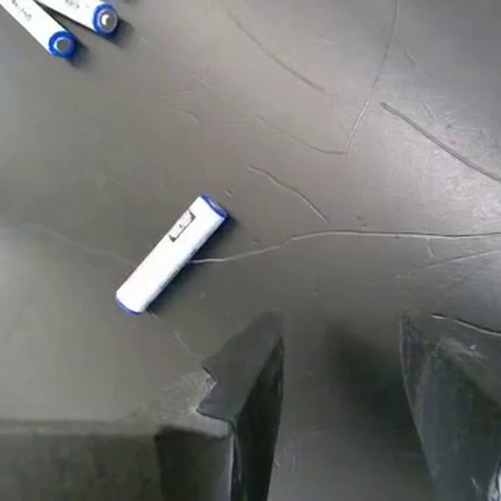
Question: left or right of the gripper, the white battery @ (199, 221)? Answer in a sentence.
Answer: Relative to the gripper, the white battery @ (199, 221) is on the left.

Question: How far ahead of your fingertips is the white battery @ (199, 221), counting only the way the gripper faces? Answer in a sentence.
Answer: Along the gripper's pointing direction, the white battery @ (199, 221) lies ahead of the fingertips by 33 millimeters.

